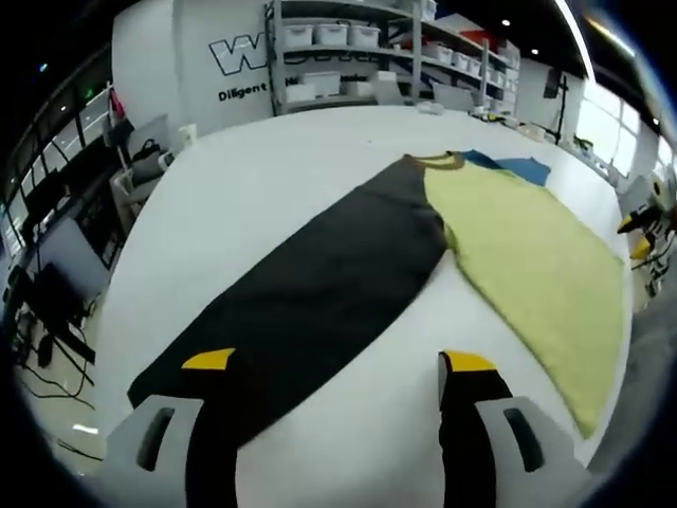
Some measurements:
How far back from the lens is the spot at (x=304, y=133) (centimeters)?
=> Around 52.0 cm.
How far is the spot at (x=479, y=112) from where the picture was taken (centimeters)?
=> Around 93.9 cm.
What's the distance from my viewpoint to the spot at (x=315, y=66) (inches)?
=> Around 74.1 in.
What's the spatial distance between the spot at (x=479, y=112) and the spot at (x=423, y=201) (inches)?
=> Around 48.8 in.
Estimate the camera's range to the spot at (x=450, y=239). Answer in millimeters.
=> Around 197 mm.
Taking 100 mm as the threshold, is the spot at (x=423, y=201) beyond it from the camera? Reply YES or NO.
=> YES.
